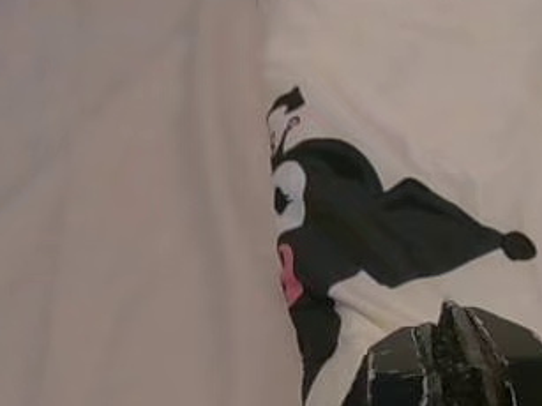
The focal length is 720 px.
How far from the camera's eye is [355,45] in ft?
1.515

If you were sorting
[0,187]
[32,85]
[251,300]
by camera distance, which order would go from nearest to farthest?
[251,300], [0,187], [32,85]

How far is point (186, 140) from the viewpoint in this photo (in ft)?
1.741

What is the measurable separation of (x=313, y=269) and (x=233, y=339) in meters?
0.071

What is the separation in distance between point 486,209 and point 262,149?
7.38 inches

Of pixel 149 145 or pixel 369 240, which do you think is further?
pixel 149 145

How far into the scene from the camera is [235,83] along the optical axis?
1.807ft

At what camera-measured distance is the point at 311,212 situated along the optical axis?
0.384m

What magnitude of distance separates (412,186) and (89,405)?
21.3 centimetres

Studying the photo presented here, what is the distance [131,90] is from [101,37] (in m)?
0.095

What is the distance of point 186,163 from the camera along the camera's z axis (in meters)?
0.513

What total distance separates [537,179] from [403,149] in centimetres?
7.3

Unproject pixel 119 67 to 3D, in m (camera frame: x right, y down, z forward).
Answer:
(-0.119, -0.107, 0.620)

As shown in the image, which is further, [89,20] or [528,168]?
[89,20]

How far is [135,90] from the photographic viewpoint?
0.591 metres

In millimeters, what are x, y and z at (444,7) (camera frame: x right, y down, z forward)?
(111, -123, 462)

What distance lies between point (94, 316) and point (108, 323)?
0.012 meters

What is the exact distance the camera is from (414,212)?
1.171ft

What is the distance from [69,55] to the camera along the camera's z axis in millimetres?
657

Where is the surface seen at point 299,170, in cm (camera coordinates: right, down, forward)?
(1.7, -1.7, 40.9)

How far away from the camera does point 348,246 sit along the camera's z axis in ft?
1.175

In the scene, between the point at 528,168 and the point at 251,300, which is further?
the point at 251,300

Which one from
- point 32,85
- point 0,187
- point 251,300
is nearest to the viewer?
point 251,300
